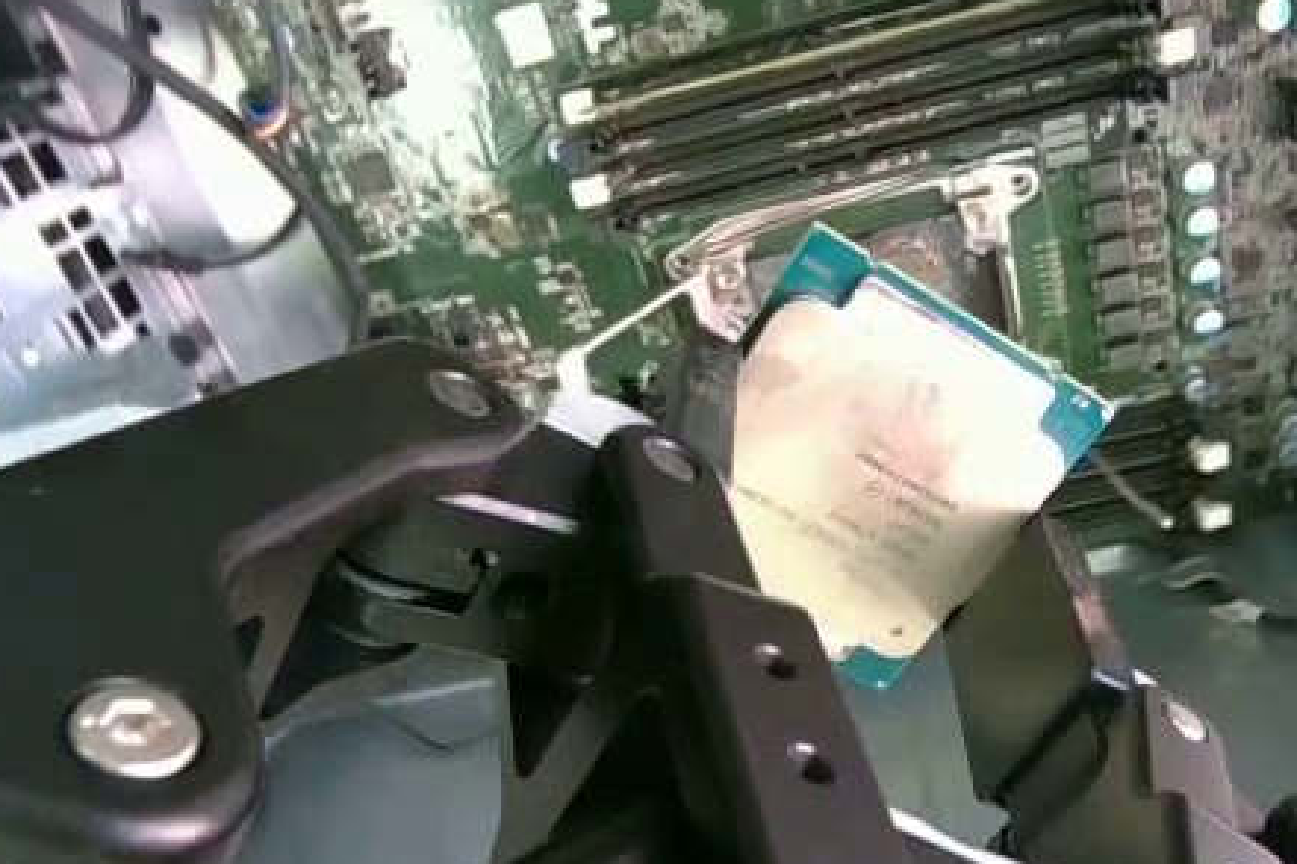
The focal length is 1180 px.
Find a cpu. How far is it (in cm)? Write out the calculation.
Location: (903, 473)
Endpoints: (737, 367), (1002, 554)
Apparent size = sqrt((1002 - 737)^2 + (554 - 367)^2) = 324 px
Physical size: about 4.3 cm
Depth = focal length * physical size / apparent size = 1180 * 4.3 / 324 = 15.7 cm
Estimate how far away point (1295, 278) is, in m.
0.322
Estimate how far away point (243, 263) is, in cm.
34.2
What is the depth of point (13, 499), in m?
0.070
